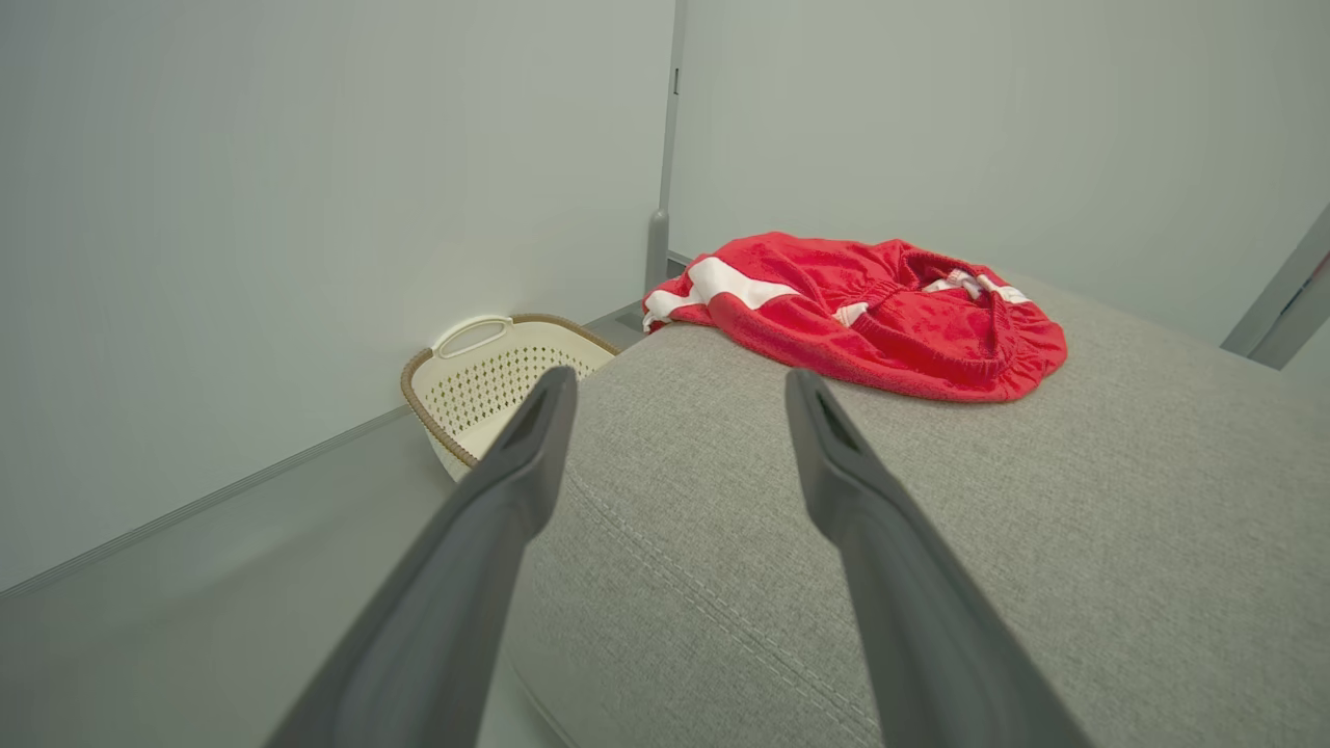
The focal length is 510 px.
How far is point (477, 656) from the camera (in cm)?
6.4
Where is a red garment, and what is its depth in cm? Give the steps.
Location: (847, 313)
Endpoints: (689, 266), (1065, 357)
Apparent size = sqrt((1065 - 689)^2 + (357 - 266)^2) = 387 px
Real size: about 27.1 cm
Distance = focal length * real size / apparent size = 510 * 27.1 / 387 = 35.7 cm
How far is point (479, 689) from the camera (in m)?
0.064
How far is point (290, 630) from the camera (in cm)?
45.1
